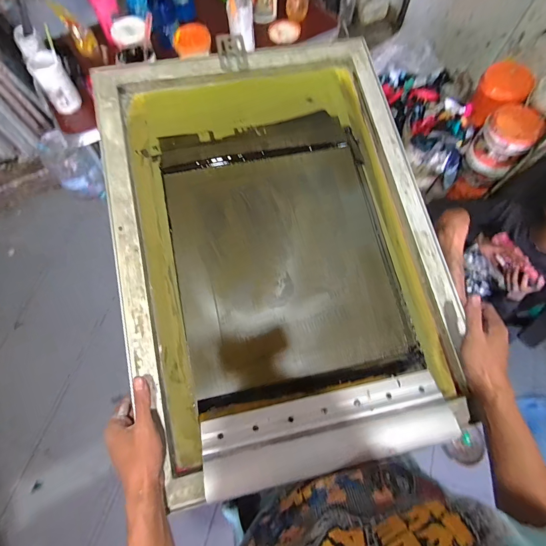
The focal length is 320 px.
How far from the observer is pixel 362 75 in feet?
2.06

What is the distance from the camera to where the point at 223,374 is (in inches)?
19.33

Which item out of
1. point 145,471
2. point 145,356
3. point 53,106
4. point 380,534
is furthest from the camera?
point 53,106

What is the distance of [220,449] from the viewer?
0.43m

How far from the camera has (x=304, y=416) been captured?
45.5 cm

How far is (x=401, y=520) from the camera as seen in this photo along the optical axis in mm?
279

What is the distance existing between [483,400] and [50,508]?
1657mm

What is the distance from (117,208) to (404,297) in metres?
0.50

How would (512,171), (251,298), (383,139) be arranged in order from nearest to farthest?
(251,298) → (383,139) → (512,171)

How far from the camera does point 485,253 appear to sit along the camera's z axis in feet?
4.27

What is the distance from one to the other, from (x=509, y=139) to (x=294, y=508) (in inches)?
63.44

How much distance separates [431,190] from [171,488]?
5.600 feet

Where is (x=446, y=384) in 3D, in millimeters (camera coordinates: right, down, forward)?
(278, 179, 513)

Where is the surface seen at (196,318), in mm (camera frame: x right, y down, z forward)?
(-122, 72, 510)

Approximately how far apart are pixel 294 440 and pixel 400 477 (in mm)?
136

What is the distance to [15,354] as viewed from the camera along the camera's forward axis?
63.51 inches

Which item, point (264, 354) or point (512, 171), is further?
point (512, 171)

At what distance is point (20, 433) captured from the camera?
1.44m

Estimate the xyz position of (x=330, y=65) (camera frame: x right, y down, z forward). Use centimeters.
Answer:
(11.5, -41.4, 63.8)

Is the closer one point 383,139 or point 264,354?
point 264,354

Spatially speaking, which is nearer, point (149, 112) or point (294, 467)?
point (294, 467)

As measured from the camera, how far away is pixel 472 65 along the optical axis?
1784 millimetres

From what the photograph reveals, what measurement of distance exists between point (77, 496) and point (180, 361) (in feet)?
4.45
